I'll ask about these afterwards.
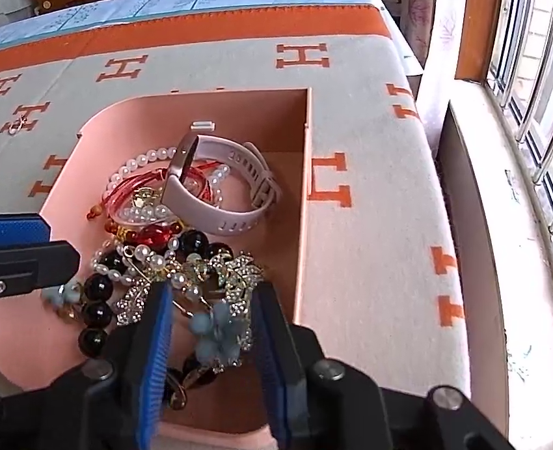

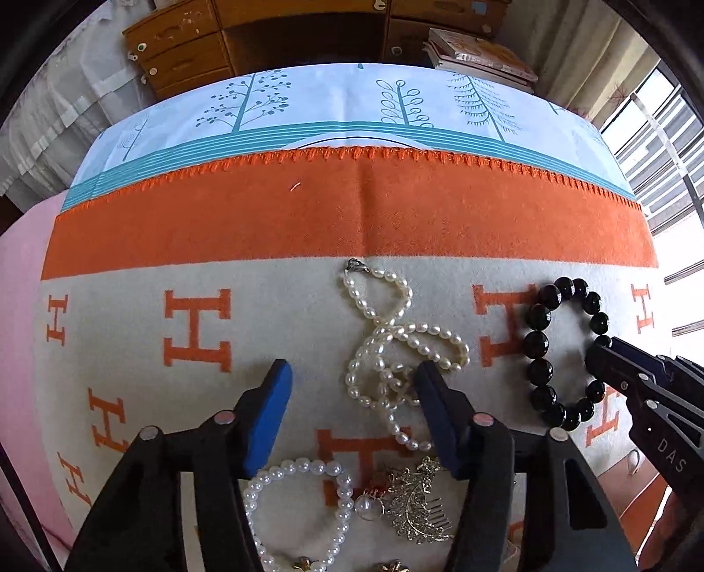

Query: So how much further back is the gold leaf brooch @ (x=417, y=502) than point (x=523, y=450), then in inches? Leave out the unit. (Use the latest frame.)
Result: 1.6
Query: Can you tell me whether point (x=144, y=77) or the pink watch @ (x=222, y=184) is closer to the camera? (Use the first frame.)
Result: pink watch @ (x=222, y=184)
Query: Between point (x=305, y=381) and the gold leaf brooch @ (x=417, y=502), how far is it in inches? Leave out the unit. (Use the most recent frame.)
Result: 3.3
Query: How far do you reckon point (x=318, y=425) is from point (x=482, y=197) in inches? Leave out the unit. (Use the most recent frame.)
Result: 6.3
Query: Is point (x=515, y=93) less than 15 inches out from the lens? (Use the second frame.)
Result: Yep.
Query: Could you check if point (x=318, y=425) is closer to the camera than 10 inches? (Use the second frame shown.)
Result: Yep.
